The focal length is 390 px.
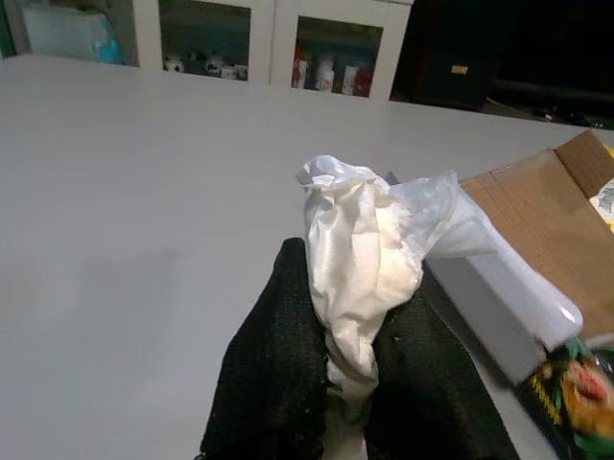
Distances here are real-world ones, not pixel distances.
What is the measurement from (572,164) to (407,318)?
0.295 m

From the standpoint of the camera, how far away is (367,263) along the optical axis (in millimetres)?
65

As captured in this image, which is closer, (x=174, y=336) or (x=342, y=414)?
(x=342, y=414)

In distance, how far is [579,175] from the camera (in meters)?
0.284

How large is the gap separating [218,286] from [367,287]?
168 millimetres

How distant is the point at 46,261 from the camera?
0.711ft

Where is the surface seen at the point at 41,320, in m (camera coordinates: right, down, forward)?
(-0.125, 0.046, 0.182)

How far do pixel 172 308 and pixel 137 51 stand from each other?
3.198ft

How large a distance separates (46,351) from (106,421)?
0.158 feet

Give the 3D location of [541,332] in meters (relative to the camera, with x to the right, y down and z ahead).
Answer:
(0.089, 0.041, 0.146)

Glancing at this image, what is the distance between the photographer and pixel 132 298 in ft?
0.661

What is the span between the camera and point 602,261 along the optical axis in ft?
0.843

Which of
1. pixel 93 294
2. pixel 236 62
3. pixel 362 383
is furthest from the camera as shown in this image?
pixel 236 62

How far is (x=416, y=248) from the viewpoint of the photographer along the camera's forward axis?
7.1 centimetres

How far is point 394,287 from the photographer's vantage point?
0.065 m

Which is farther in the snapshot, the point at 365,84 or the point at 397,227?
the point at 365,84

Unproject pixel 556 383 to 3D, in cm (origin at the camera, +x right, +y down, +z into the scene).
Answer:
(10.6, 6.8, 16.3)

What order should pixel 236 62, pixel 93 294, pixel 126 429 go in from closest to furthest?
1. pixel 126 429
2. pixel 93 294
3. pixel 236 62

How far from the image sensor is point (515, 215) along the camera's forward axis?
266 millimetres

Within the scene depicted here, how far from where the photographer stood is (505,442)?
56 millimetres

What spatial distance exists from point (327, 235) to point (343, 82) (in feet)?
3.559

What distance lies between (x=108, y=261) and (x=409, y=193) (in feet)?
0.652

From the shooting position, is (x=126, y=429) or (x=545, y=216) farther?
(x=545, y=216)
